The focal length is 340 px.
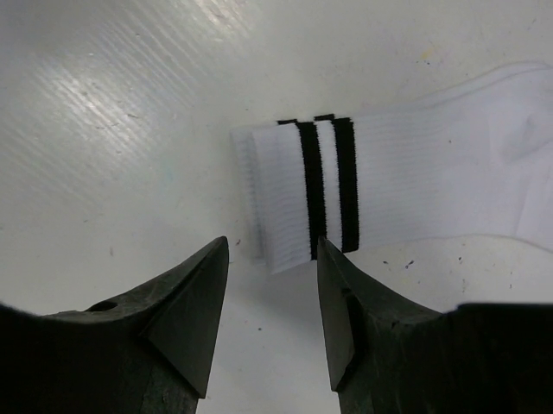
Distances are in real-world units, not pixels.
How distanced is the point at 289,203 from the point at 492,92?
0.123 meters

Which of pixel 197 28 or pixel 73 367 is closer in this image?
pixel 73 367

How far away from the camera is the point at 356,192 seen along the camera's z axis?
184 millimetres

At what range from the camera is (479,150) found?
188 millimetres

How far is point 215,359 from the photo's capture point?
20.3 cm

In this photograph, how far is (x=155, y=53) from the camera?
5.89 inches

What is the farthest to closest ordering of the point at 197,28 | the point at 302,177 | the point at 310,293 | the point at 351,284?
the point at 310,293
the point at 302,177
the point at 197,28
the point at 351,284

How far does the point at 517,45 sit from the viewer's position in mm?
173

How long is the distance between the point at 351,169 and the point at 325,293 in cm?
8.2

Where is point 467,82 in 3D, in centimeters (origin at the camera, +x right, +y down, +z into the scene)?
(9.6, -6.4, 17.5)

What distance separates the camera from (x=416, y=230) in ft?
0.647

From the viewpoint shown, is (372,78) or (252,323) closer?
(372,78)

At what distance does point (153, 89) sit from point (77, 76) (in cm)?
3.2

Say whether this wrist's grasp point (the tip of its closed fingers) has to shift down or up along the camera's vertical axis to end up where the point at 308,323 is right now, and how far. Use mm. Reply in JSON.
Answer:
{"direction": "down", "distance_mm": 53}

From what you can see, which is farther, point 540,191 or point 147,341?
point 540,191

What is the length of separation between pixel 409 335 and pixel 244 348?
178 mm

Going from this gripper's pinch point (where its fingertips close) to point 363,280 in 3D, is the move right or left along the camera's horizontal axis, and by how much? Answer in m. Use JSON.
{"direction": "right", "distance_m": 0.028}

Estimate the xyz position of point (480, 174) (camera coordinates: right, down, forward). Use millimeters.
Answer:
(113, -17, 192)

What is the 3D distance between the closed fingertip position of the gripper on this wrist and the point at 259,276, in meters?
0.047

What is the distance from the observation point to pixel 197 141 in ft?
0.538

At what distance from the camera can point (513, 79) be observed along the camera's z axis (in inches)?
7.03

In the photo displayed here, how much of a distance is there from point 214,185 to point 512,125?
166mm

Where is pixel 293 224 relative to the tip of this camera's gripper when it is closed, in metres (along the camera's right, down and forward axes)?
(0.011, -0.008, 0.035)

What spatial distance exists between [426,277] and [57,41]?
0.226 meters

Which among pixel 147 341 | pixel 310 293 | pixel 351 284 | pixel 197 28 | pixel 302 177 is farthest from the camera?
pixel 310 293

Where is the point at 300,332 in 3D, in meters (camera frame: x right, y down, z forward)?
(0.010, 0.078, 0.206)

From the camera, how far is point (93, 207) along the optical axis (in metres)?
0.166
